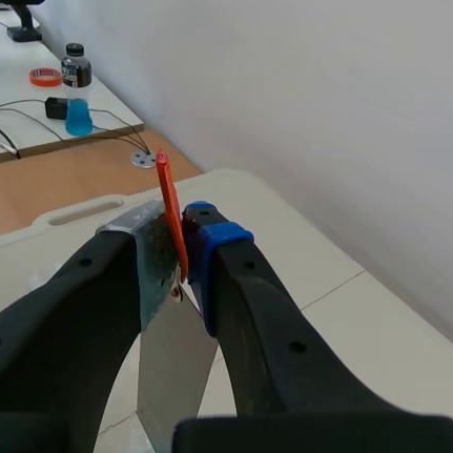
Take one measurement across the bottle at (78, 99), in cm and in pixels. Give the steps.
Actual size ≈ 22.7 cm
Endpoints: (74, 43), (81, 135)
Size in pixels = sqrt((81 - 74)^2 + (135 - 43)^2) = 92 px
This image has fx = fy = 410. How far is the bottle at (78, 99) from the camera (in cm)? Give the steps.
Depth = focal length * actual size / size in pixels = 410 * 22.7 / 92 = 101.2 cm
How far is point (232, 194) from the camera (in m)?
0.638
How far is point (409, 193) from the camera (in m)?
0.628
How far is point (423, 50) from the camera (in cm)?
55.3
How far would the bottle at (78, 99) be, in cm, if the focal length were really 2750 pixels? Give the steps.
Depth = focal length * actual size / size in pixels = 2750 * 22.7 / 92 = 678.5 cm
